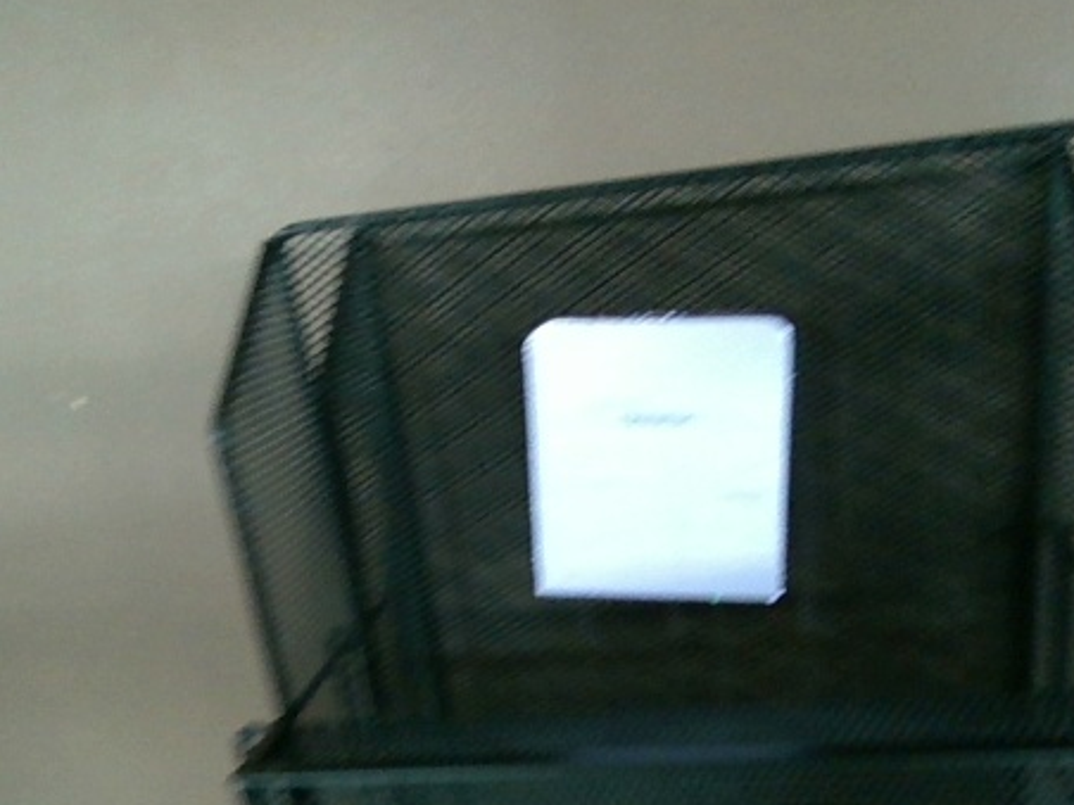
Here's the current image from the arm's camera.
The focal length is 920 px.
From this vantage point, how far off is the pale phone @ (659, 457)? 26.4 centimetres.
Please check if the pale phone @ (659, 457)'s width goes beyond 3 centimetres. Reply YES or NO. YES.
